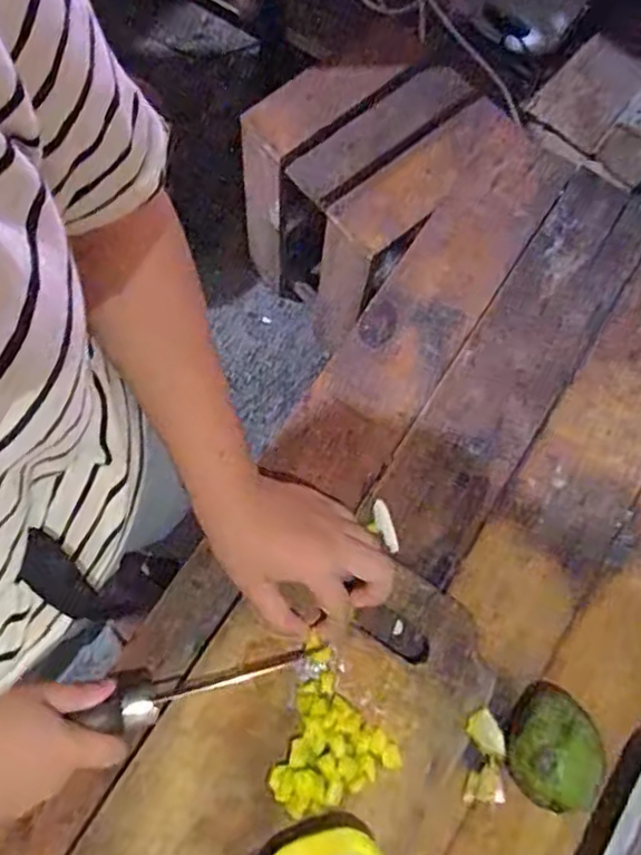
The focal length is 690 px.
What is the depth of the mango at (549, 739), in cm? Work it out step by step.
Edge pixels: (554, 685), (554, 814)
True size ≈ 8.5 cm
Size in pixels = 814 - 685 = 129 px
Distance = focal length × true size / size in pixels = 690 × 8.5 / 129 = 45.5 cm
